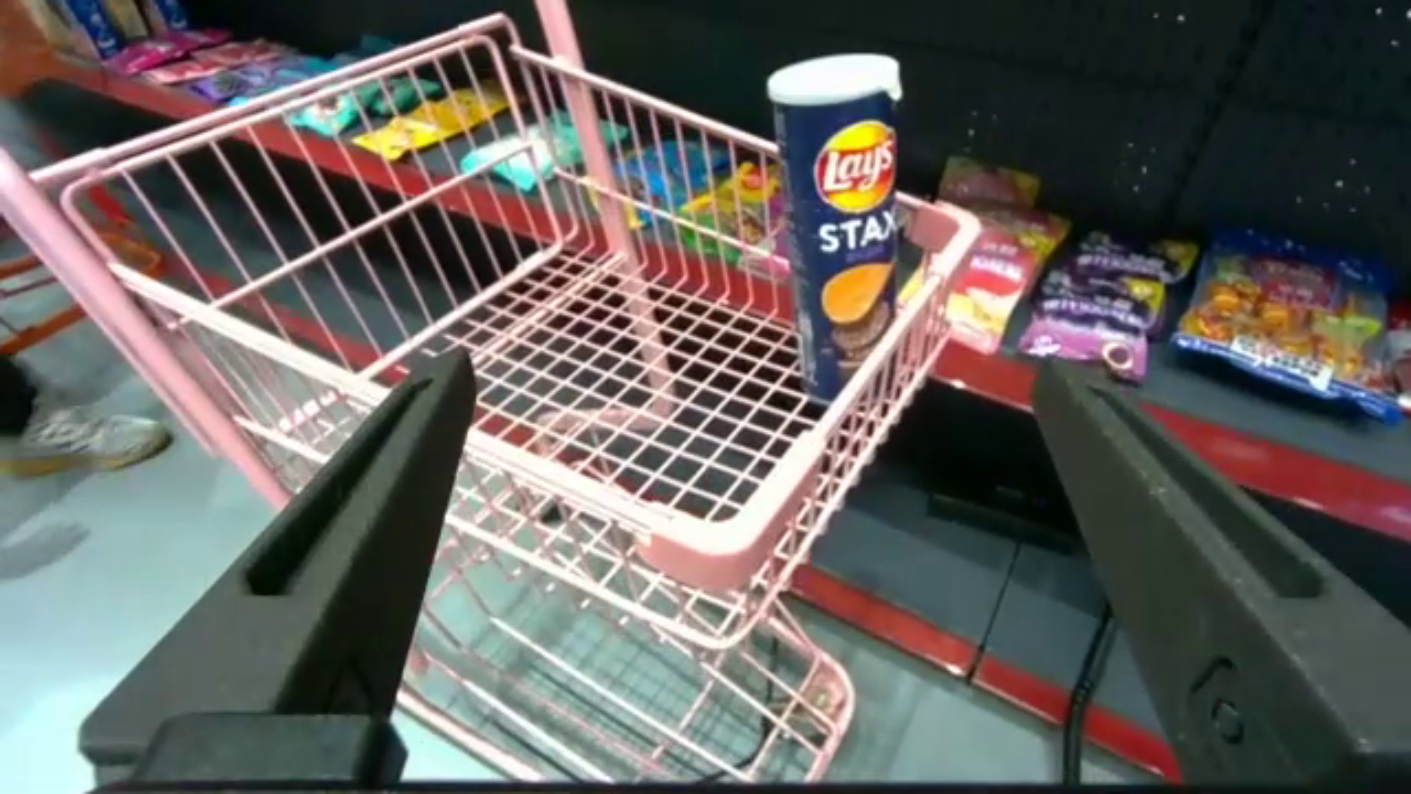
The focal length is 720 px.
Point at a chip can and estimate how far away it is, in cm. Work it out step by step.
Pixel: (841, 221)
Edges: (787, 234), (895, 221)
Span in pixels = √((895 - 787)² + (234 - 221)²) = 109 px
Physical span ≈ 6.1 cm
Distance from the camera = focal length × physical span / span in pixels = 720 × 6.1 / 109 = 40.3 cm
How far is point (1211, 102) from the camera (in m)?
0.725
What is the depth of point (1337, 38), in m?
0.654
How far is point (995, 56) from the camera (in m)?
0.796
